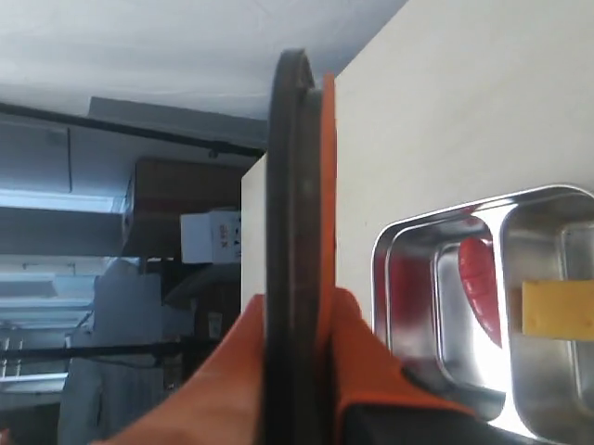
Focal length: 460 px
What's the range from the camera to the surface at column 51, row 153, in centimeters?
170.2 cm
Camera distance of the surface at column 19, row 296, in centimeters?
381.8 cm
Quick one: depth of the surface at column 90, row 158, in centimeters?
175.1 cm
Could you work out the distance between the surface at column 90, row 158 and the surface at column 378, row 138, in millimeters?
1497 mm
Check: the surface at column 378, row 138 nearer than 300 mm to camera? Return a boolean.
false
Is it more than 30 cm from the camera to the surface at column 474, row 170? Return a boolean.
true
